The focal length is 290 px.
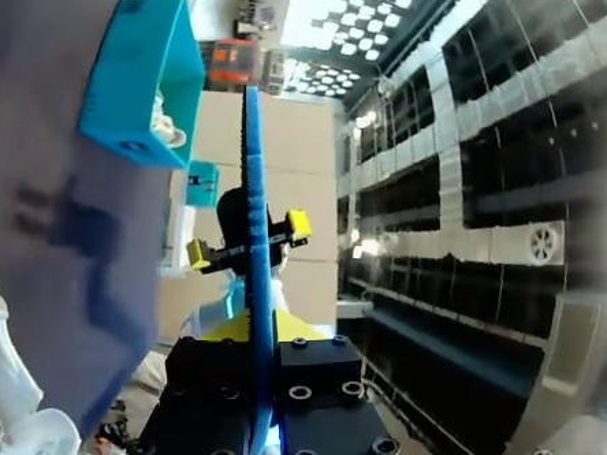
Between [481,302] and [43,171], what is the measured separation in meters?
5.043

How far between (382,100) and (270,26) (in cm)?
338.3

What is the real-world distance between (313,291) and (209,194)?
3.909 feet

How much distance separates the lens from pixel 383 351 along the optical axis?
574.9cm

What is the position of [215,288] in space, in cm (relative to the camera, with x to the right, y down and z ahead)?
(-69.1, 50.2, 220.0)

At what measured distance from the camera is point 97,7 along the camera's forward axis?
28.8 cm

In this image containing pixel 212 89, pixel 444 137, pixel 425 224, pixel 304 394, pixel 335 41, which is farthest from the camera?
pixel 335 41

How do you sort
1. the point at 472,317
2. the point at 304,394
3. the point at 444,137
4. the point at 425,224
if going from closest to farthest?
1. the point at 304,394
2. the point at 472,317
3. the point at 444,137
4. the point at 425,224

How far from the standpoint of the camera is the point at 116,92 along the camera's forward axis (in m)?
0.360

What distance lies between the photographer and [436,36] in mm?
4636

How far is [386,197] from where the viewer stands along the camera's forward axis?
6588 millimetres

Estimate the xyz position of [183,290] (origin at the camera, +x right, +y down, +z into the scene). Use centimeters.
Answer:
(-93.4, 51.8, 212.6)

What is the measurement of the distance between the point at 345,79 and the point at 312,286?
6.643 meters

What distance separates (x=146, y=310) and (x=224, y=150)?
6.182 feet

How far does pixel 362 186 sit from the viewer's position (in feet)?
23.977

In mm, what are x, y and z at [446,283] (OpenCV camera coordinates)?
(2579, 1040, 4691)

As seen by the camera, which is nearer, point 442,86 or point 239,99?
point 239,99

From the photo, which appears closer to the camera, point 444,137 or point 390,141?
point 444,137

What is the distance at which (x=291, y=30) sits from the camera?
6055mm

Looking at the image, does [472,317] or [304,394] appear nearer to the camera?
[304,394]

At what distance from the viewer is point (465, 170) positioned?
4.367m

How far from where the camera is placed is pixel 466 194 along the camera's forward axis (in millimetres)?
4316

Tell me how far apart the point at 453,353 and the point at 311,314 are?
306.9cm
